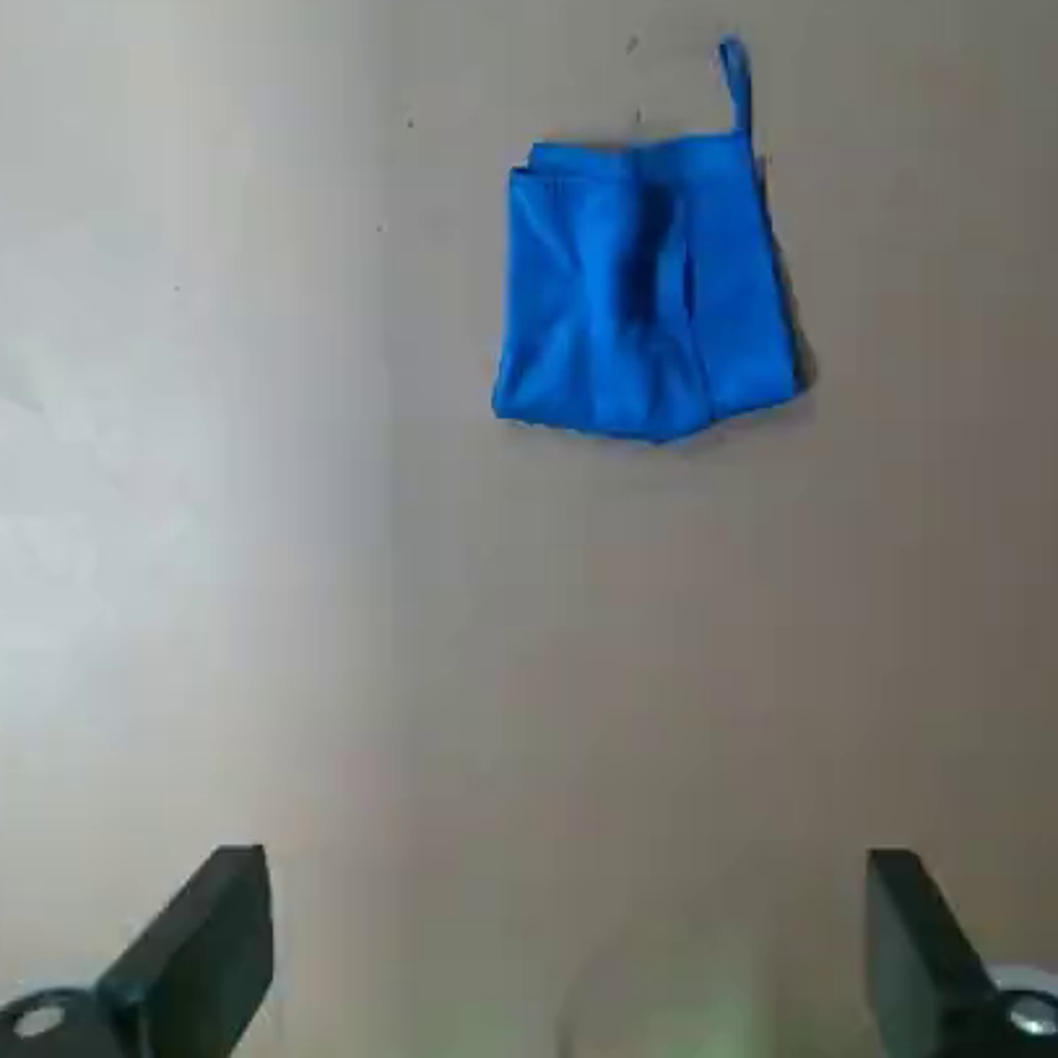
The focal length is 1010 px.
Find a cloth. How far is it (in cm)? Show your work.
Pixel: (645, 308)
Opposite edges: (509, 271), (768, 228)
Span in the image = sqrt((768 - 509)^2 + (271 - 228)^2) = 263 px
Physical span: about 13.8 cm
Depth = focal length * physical span / span in the image = 1010 * 13.8 / 263 = 53.0 cm
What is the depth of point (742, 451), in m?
0.563
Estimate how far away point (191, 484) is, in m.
0.568
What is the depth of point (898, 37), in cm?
51.0
